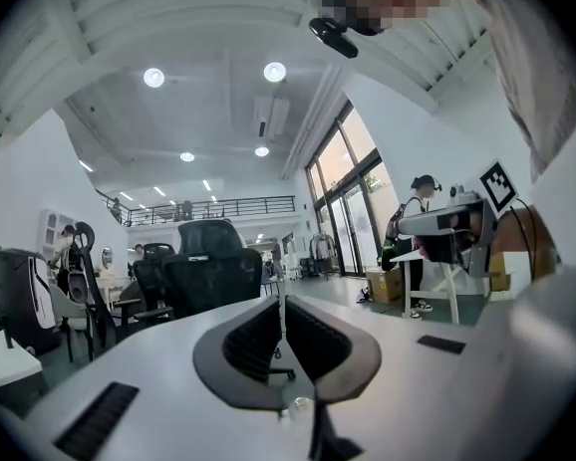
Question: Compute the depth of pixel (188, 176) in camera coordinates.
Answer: 5.01 m

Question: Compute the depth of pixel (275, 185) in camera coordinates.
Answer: 6.11 m

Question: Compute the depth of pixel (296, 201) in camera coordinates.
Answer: 5.92 m

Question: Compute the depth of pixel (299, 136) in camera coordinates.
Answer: 4.45 m

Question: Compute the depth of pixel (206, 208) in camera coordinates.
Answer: 5.36 m

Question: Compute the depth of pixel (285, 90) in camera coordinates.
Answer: 3.31 m

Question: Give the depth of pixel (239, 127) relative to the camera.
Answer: 4.37 m

